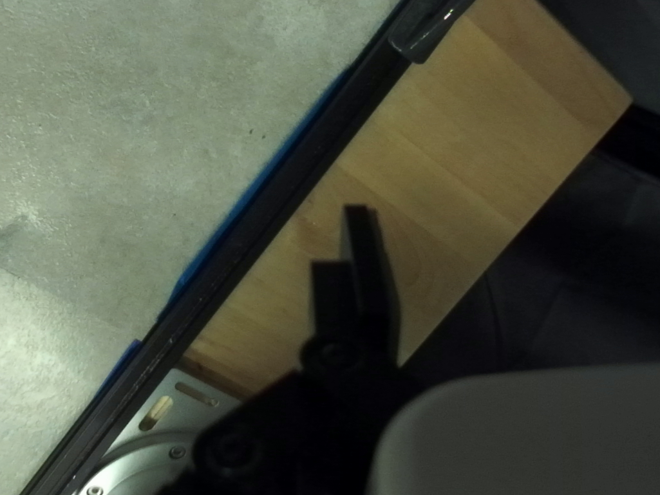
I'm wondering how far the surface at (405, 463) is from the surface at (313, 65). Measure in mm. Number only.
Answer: 305
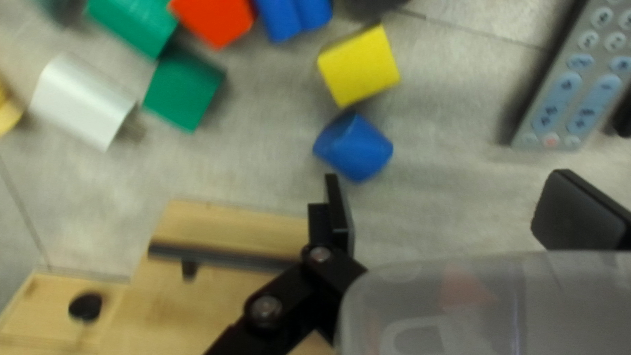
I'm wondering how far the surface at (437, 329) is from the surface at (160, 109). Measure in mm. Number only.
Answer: 225
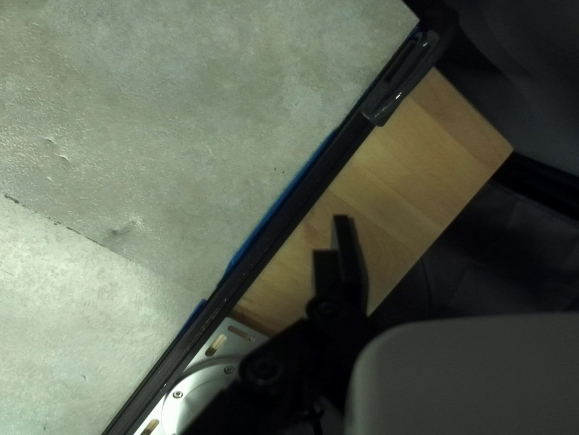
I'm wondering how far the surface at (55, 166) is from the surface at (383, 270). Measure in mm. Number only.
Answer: 306
